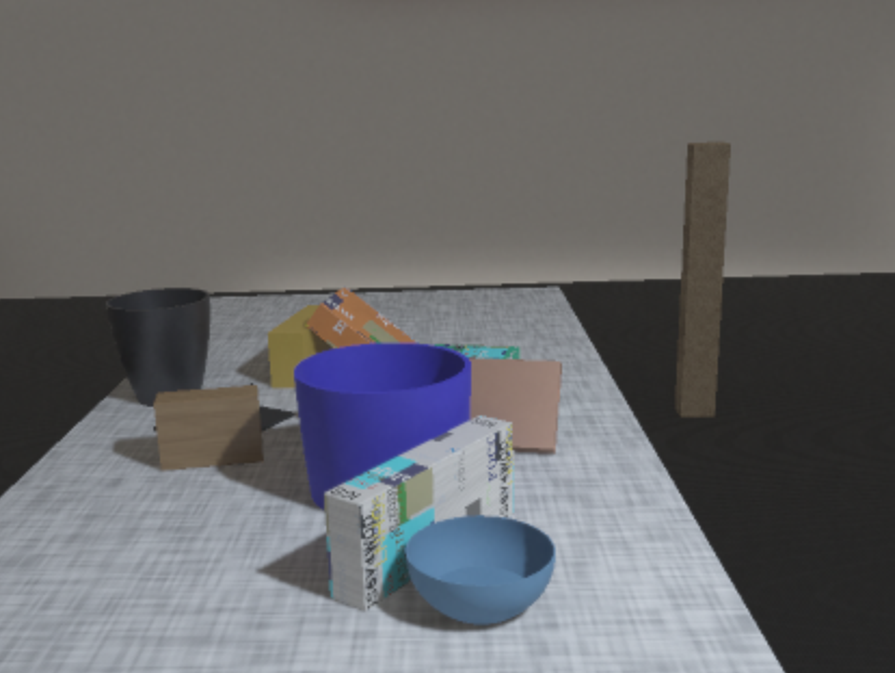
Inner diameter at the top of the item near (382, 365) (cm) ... 12 centimetres
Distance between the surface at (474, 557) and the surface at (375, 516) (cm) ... 8 centimetres
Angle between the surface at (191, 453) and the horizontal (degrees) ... 90°
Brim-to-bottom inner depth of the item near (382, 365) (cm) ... 9 centimetres
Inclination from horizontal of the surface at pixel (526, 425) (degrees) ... 50°
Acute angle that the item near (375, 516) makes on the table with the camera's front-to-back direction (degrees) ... 37°
